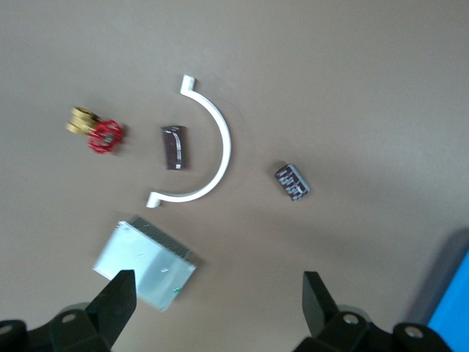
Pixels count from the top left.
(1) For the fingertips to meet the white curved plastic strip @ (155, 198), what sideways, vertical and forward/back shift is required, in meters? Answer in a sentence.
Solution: In gripper coordinates, the offset from the fingertips to the white curved plastic strip @ (155, 198) is 0.110 m to the left, 0.012 m up and 0.256 m forward.
